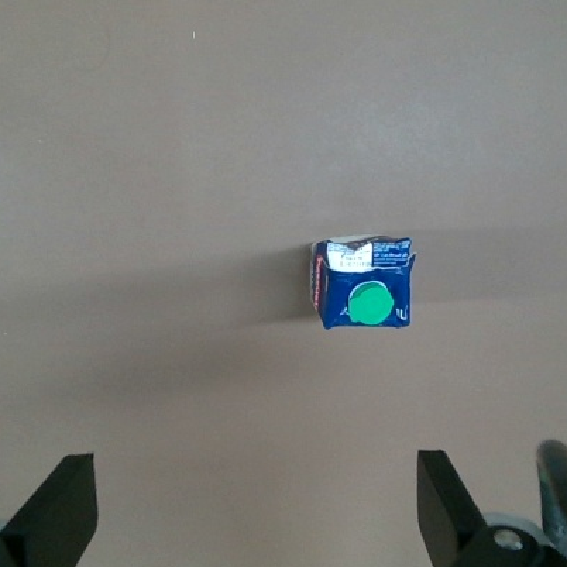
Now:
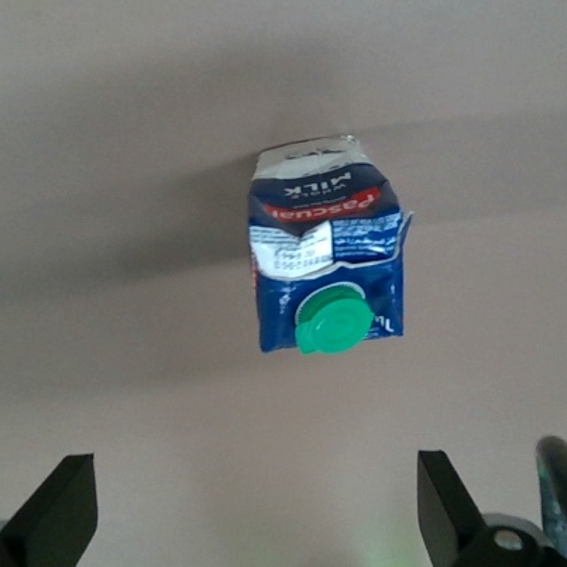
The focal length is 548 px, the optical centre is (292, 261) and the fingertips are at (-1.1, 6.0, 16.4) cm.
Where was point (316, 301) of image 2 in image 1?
[362, 287]
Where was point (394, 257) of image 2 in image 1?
[405, 265]
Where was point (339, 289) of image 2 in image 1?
[375, 284]
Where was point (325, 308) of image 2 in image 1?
[366, 290]
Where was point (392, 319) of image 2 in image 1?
[404, 309]
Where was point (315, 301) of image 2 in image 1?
[361, 288]
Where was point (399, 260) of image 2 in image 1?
[409, 270]
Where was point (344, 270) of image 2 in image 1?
[379, 270]
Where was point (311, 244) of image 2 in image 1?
[361, 253]
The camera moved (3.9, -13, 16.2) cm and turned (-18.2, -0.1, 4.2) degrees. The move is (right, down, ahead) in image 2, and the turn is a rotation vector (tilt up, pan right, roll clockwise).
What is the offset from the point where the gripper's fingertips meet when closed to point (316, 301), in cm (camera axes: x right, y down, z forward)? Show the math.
Match in image 1: (362, 287)
Lens distortion: small
Corrected for the turn = (362, 287) rotated by (18.2, 0.1, -4.2) degrees = (361, 104)
Parallax in y = 104 - 301 = -197 px
Pixels from centre = 104 - 261 = -157 px
Depth = (focal length · move down - pixels from centre · move ahead) / parallax = (548 · (-13) - (-157) · 16.2) / (-197) = (-7124 - (-2543.4)) / (-197) = -4580.6 / (-197) = 23.3 cm
Right of the camera = (x - centre x) · depth / focal length = (316 - 292) · 23.3 / 548 = 1.0 cm
Down from the camera = (y - centre y) · depth / focal length = (301 - 261) · 23.3 / 548 = 1.7 cm
From the fingertips = (right, down, depth) - fingertips = (1.0, 1.7, 23.3) - (-1.1, 6.0, 16.4) = (2.1, -4.3, 6.9) cm
Between the fingers? no
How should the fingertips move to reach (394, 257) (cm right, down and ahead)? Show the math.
Match in image 1: (405, 265)
Lens distortion: small
Corrected for the turn = (405, 265) rotated by (18.2, 0.1, -4.2) degrees = (405, 76)
Parallax in y = 76 - 257 = -181 px
Pixels from centre = 76 - 261 = -185 px
Depth = (focal length · move down - pixels from centre · move ahead) / parallax = (548 · (-13) - (-185) · 16.2) / (-181) = (-7124 - (-2997)) / (-181) = -4127 / (-181) = 22.8 cm
Right of the camera = (x - centre x) · depth / focal length = (394 - 292) · 22.8 / 548 = 4.2 cm
Down from the camera = (y - centre y) · depth / focal length = (257 - 261) · 22.8 / 548 = -0.2 cm
From the fingertips = (right, down, depth) - fingertips = (4.2, -0.2, 22.8) - (-1.1, 6.0, 16.4) = (5.3, -6.2, 6.4) cm
Between the fingers? no
